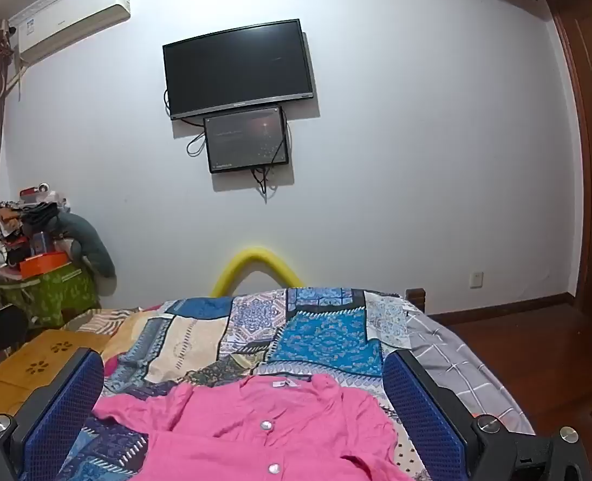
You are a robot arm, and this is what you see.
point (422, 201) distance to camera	168 centimeters
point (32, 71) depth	154 centimeters
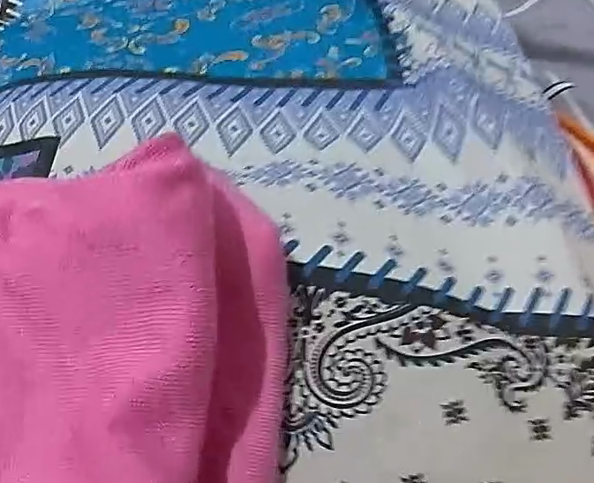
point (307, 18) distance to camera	27 centimeters
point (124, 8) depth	30 centimeters
